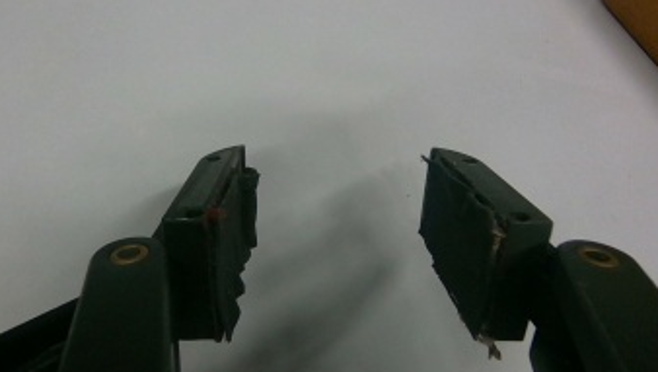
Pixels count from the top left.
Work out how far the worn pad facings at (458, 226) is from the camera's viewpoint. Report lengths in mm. 84 mm
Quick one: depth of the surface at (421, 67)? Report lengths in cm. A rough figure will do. 15 cm
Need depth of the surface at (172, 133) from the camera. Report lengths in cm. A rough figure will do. 13 cm
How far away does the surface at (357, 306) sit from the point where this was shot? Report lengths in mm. 113 mm
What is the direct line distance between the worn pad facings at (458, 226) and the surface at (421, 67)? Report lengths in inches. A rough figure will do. 3 in
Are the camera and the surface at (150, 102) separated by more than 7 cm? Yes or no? Yes
